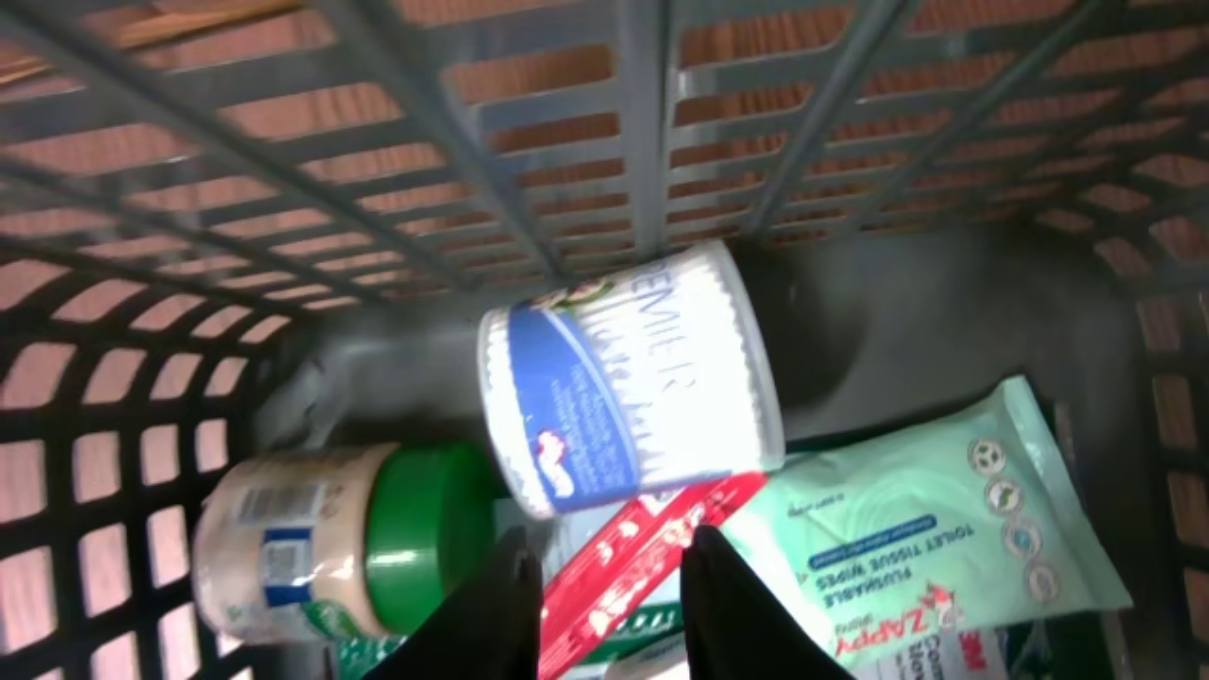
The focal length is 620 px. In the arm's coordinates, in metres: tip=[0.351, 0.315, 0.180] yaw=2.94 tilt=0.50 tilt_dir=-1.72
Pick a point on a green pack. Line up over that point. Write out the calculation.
Green pack: pixel (913, 535)
Going straight down, the gripper lands at: (613, 466)
Offset right in the picture ≈ 0.107 m
Offset up in the picture ≈ -0.030 m
Picture right, in the arm's axes = (cos(yaw), sin(yaw)) = (cos(2.94), sin(2.94)) = (-0.980, 0.200)
Picture up, in the arm's axes = (-sin(yaw), cos(yaw)) = (-0.200, -0.980)
Move = offset right × picture right + offset up × picture up = 0.107 × (-0.980, 0.200) + (-0.030) × (-0.200, -0.980) = (-0.099, 0.051) m
Goal = tip + move = (0.351, 0.315) + (-0.099, 0.051) = (0.252, 0.366) m
Distance to move = √((-0.099)² + 0.051²) = 0.111 m
Lined up before moving (within 0.02 m)? 0.111 ≥ 0.02, so no
